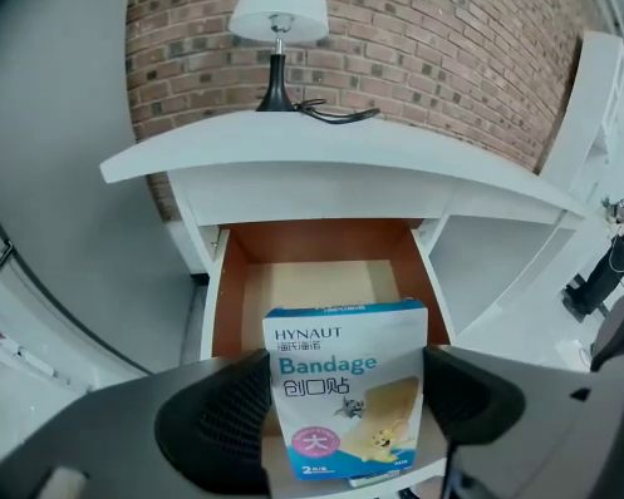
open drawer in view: Yes.
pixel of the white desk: <315, 146>
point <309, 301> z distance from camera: 314 millimetres.
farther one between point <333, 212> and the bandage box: Point <333, 212>.
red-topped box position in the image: Red-topped box not found.
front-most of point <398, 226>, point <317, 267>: Point <398, 226>.
